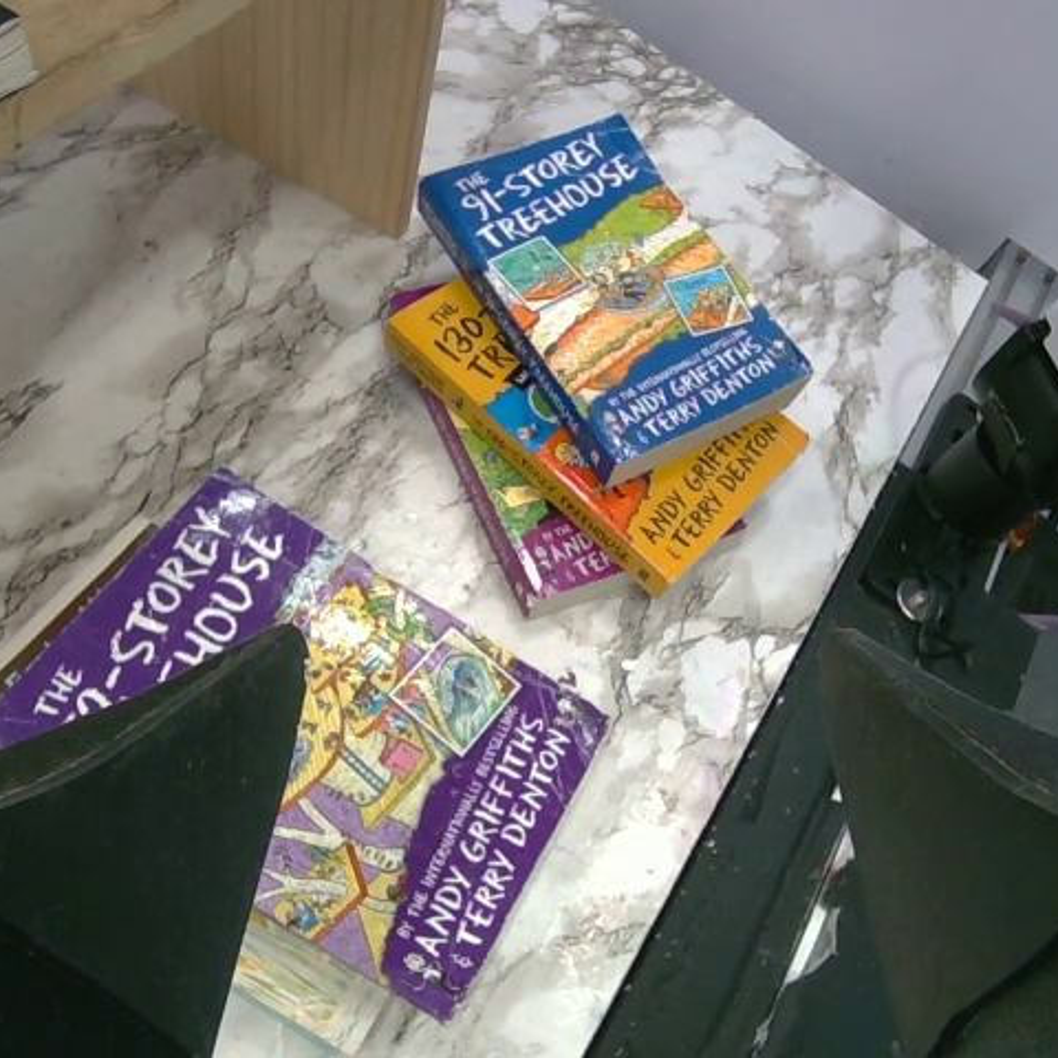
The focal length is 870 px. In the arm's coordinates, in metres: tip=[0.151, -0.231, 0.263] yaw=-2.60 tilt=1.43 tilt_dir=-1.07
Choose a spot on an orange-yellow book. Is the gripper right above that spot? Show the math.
Orange-yellow book: pixel (664, 516)
Where the gripper would land: (415, 872)
Error right in the picture ≈ 0.104 m
Error up in the picture ≈ 0.173 m
Picture right, in the arm's axes = (cos(yaw), sin(yaw)) = (cos(-2.60), sin(-2.60)) = (-0.857, -0.516)
Picture up, in the arm's axes = (-sin(yaw), cos(yaw)) = (0.516, -0.857)
Move = error right × picture right + error up × picture up = 0.104 × (-0.857, -0.516) + 0.173 × (0.516, -0.857) = (0.000, -0.202) m
New position = tip + move = (0.151, -0.231) + (0.000, -0.202) = (0.151, -0.433) m
Distance to move = √(0.000² + (-0.202)²) = 0.202 m
Lined up (within 0.02 m)? 0.202 ≥ 0.02, so no
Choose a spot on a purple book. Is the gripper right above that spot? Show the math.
Purple book: pixel (444, 754)
Where the gripper would land: (415, 872)
Error right in the picture ≈ 0.007 m
Error up in the picture ≈ 0.044 m
Picture right, in the arm's axes = (cos(yaw), sin(yaw)) = (cos(-2.60), sin(-2.60)) = (-0.857, -0.516)
Picture up, in the arm's axes = (-sin(yaw), cos(yaw)) = (0.516, -0.857)
Move = error right × picture right + error up × picture up = 0.007 × (-0.857, -0.516) + 0.044 × (0.516, -0.857) = (0.017, -0.041) m
New position = tip + move = (0.151, -0.231) + (0.017, -0.041) = (0.168, -0.272) m
Distance to move = √(0.017² + (-0.041)²) = 0.044 m
Lined up (within 0.02 m)? 0.044 ≥ 0.02, so no
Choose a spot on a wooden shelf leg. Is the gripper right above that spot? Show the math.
Wooden shelf leg: pixel (316, 87)
Where the gripper would land: (415, 872)
Error right in the picture ≈ -0.103 m
Error up in the picture ≈ 0.393 m
Picture right, in the arm's axes = (cos(yaw), sin(yaw)) = (cos(-2.60), sin(-2.60)) = (-0.857, -0.516)
Picture up, in the arm's axes = (-sin(yaw), cos(yaw)) = (0.516, -0.857)
Move = error right × picture right + error up × picture up = -0.103 × (-0.857, -0.516) + 0.393 × (0.516, -0.857) = (0.291, -0.284) m
New position = tip + move = (0.151, -0.231) + (0.291, -0.284) = (0.442, -0.515) m
Distance to move = √(0.291² + (-0.284)²) = 0.407 m
Lined up (within 0.02 m)? 0.407 ≥ 0.02, so no
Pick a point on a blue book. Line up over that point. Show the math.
Blue book: pixel (653, 351)
Where the gripper would land: (415, 872)
Error right in the picture ≈ 0.089 m
Error up in the picture ≈ 0.253 m
Picture right, in the arm's axes = (cos(yaw), sin(yaw)) = (cos(-2.60), sin(-2.60)) = (-0.857, -0.516)
Picture up, in the arm's axes = (-sin(yaw), cos(yaw)) = (0.516, -0.857)
Move = error right × picture right + error up × picture up = 0.089 × (-0.857, -0.516) + 0.253 × (0.516, -0.857) = (0.054, -0.263) m
New position = tip + move = (0.151, -0.231) + (0.054, -0.263) = (0.205, -0.494) m
Distance to move = √(0.054² + (-0.263)²) = 0.268 m
Lined up already (within 0.02 m)? 0.268 ≥ 0.02, so no
